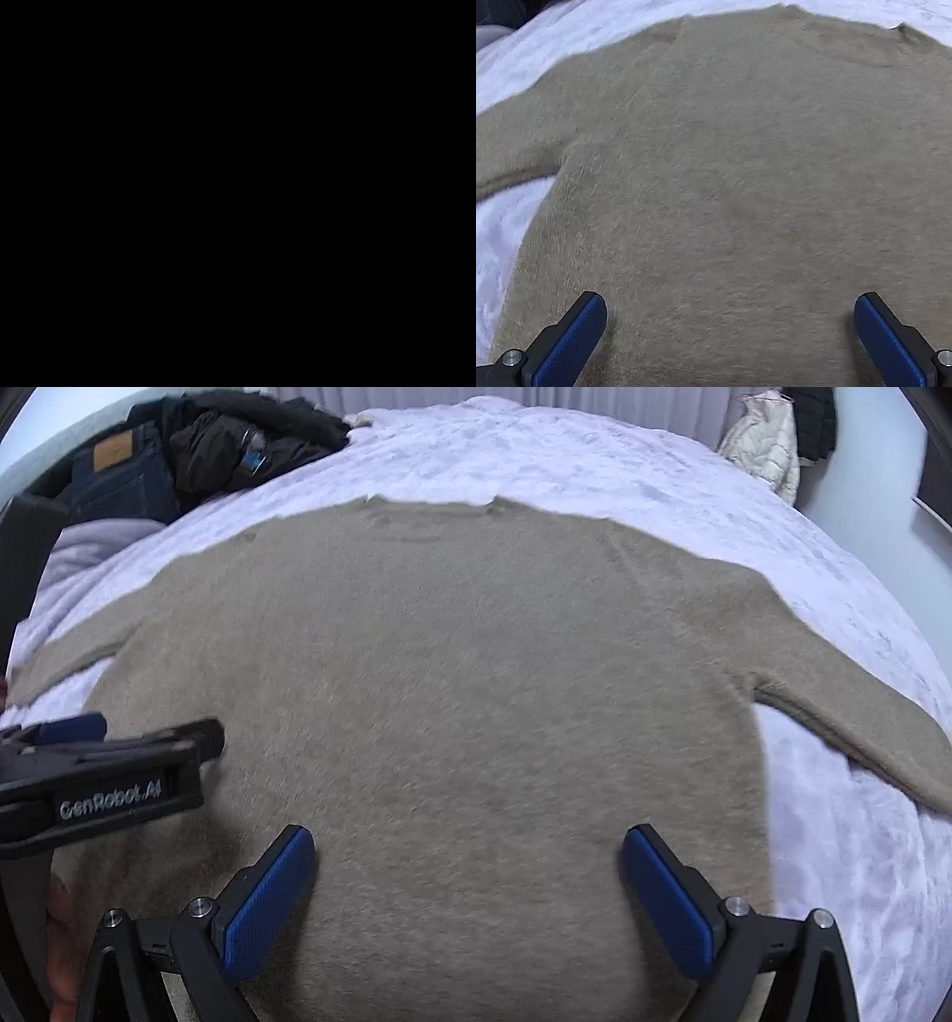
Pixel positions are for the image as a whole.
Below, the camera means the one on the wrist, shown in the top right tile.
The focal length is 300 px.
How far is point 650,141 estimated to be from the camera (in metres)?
0.16

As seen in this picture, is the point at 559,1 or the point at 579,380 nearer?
the point at 579,380

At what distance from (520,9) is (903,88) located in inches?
24.33

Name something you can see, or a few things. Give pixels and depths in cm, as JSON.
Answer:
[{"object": "tan knit sweater", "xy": [775, 168], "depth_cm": 15.2}]

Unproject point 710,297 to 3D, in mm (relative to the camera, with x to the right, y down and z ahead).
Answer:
(-2, 44, 122)

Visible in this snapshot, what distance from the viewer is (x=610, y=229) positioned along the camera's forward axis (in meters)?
0.15

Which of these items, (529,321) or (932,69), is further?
(932,69)

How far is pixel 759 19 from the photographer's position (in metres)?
0.24

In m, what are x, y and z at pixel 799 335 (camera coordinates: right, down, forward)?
(0.034, 0.057, 0.107)

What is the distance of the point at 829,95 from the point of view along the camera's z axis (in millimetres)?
172

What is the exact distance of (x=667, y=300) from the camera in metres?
0.12

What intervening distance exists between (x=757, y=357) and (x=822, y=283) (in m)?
0.04

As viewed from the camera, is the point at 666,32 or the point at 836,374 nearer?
the point at 836,374

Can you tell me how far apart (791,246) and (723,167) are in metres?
0.06

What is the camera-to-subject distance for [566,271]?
0.446 ft

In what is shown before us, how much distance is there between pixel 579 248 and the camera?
0.14 meters

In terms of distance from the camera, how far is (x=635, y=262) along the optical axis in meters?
0.14

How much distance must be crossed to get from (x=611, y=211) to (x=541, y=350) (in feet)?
0.30
